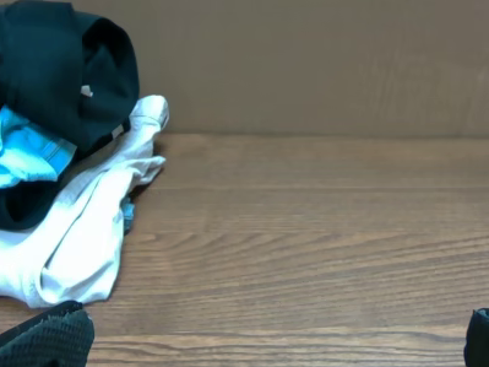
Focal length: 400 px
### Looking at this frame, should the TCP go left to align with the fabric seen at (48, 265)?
Yes.

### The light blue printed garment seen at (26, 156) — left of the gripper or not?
Yes.

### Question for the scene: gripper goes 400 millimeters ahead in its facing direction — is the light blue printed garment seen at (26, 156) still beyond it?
No.

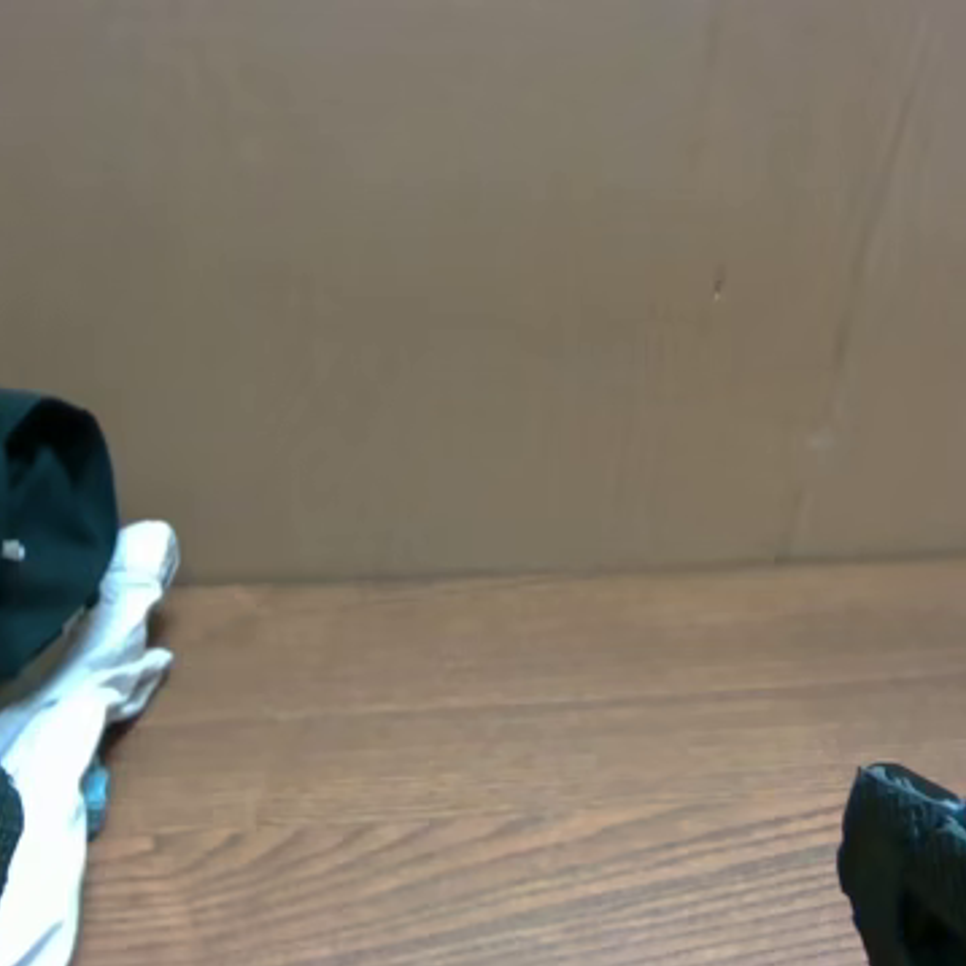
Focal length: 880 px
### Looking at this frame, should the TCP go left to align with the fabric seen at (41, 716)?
Yes.

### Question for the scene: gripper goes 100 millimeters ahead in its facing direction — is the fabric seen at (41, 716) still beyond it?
Yes.

